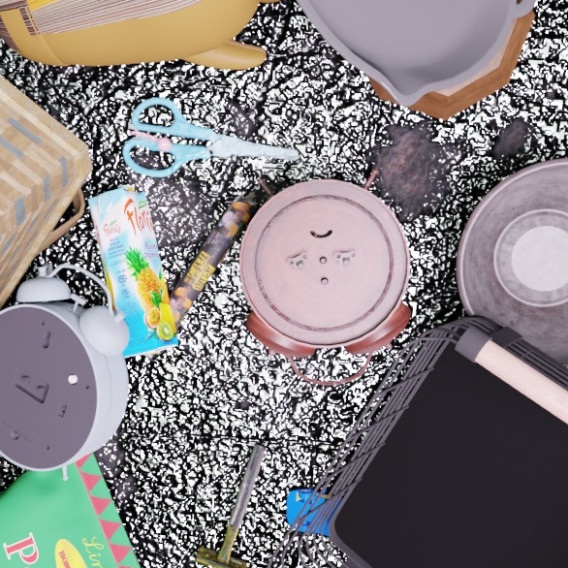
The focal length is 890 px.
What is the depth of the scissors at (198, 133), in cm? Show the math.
Edges: (145, 100), (297, 160)
Actual size parallel to the image plane ≈ 12.6 cm
Size in pixels = √((297 − 145)² + (160 − 100)²) = 163 px
Distance = focal length × actual size ÷ size in pixels = 890 × 12.6 ÷ 163 = 68.8 cm
